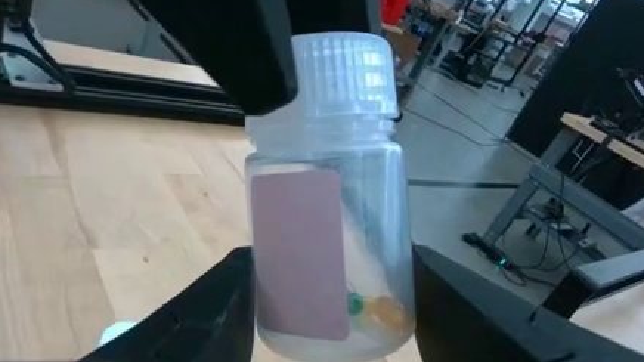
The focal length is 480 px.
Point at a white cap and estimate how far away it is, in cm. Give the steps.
Location: (344, 62)
Endpoints: (316, 33), (322, 117)
Apparent size = √((322 - 316)² + (117 - 33)²) = 84 px
Physical size ≈ 1.6 cm
Depth = focal length × physical size / apparent size = 480 × 1.6 / 84 = 9.1 cm
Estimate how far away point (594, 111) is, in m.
2.56
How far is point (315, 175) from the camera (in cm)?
8.9
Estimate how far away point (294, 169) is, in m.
0.09
